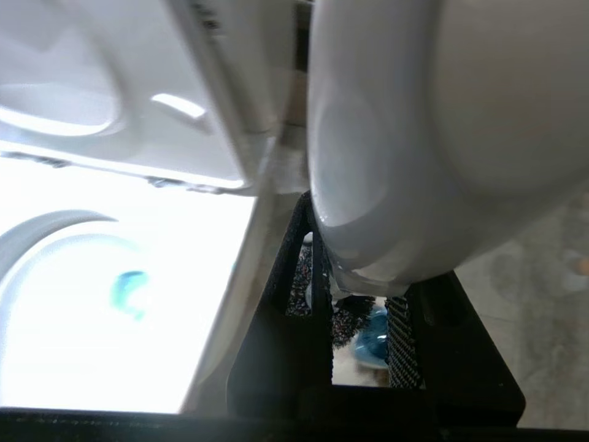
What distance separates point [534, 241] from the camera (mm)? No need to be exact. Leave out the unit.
863
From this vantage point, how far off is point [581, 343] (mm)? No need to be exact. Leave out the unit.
804
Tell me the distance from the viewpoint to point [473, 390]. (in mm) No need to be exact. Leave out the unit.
68
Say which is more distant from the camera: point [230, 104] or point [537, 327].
point [537, 327]
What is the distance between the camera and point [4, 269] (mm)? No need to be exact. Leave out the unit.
562
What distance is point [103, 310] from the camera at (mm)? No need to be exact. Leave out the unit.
672
